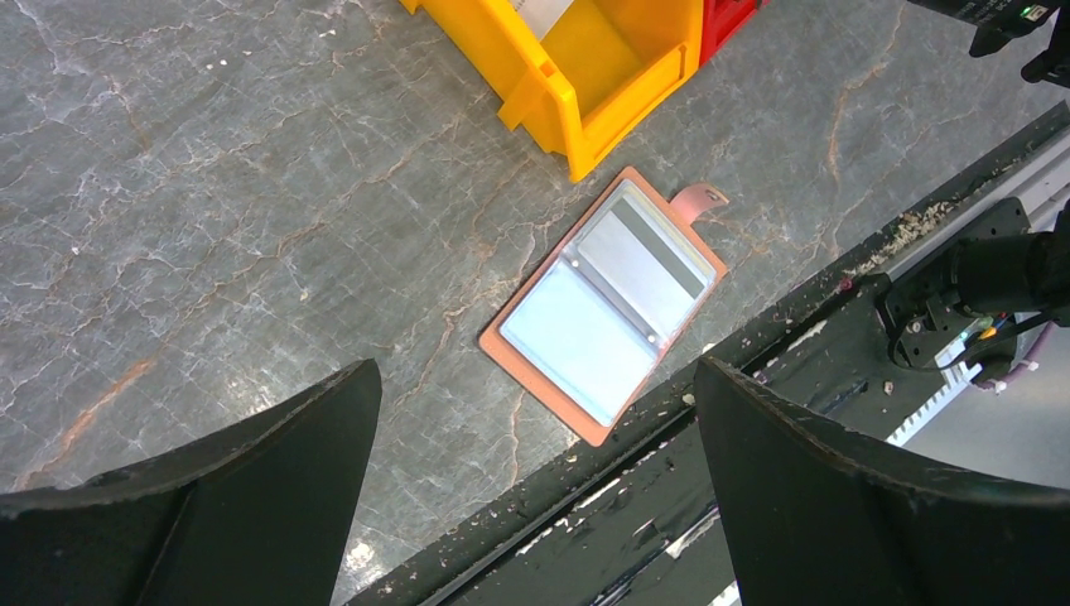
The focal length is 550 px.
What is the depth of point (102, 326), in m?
0.270
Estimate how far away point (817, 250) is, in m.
0.425
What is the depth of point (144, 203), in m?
0.277
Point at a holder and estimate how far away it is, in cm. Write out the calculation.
Position in the image: (536, 379)
Edge pixels: (535, 396), (699, 185)
Size in the image = √((699 - 535)² + (396 - 185)²) = 267 px
True size ≈ 17.8 cm
Distance from the camera = focal length × true size / size in the image = 550 × 17.8 / 267 = 36.7 cm
